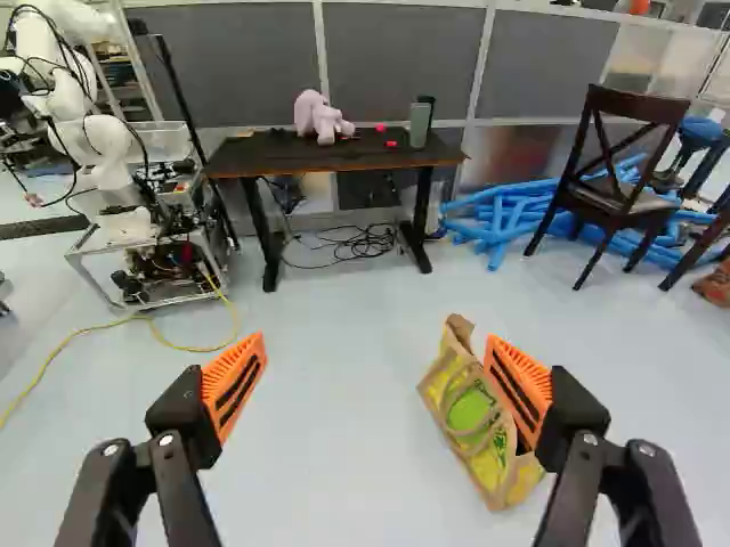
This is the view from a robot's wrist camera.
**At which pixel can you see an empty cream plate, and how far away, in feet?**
no empty cream plate in view

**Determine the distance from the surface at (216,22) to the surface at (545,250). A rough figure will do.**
7 feet

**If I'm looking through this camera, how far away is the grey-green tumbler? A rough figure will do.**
4 feet

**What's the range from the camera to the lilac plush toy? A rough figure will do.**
4 feet

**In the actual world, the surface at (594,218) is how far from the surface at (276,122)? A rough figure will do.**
6 feet

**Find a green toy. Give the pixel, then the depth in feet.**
not visible

